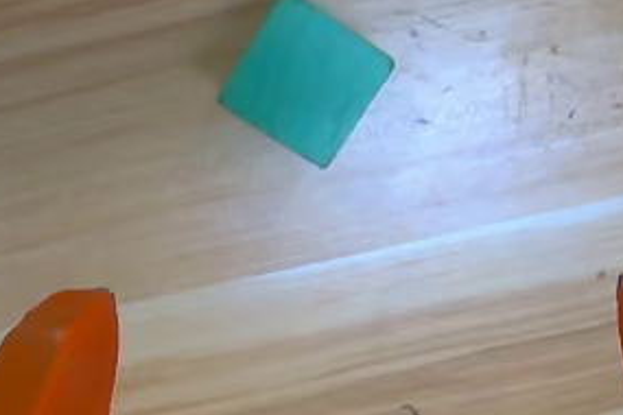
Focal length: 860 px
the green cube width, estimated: 4.0 cm
